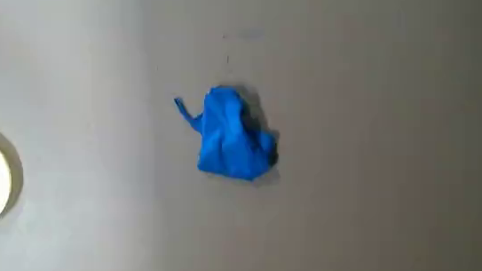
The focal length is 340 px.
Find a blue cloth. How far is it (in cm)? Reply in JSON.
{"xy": [236, 151], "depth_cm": 55.0}
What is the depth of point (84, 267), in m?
0.620
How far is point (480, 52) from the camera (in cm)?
55.9
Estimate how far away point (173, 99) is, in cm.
57.7
